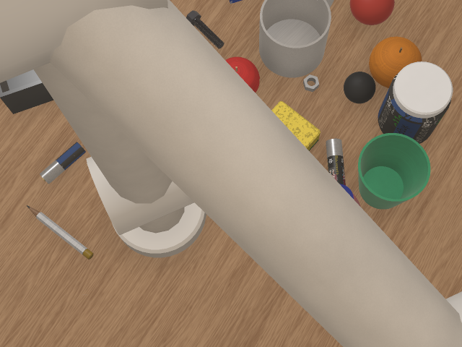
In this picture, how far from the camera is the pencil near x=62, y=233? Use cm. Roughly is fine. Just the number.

95

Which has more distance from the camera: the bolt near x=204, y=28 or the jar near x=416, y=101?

bolt

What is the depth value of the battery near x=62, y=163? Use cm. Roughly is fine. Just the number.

97

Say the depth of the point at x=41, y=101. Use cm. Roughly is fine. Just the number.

100

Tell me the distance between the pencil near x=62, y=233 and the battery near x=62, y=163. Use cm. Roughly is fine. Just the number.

9

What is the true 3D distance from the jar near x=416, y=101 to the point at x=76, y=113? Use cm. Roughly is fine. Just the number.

50

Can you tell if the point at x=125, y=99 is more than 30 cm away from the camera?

yes

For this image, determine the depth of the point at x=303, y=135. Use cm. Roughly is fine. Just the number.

96

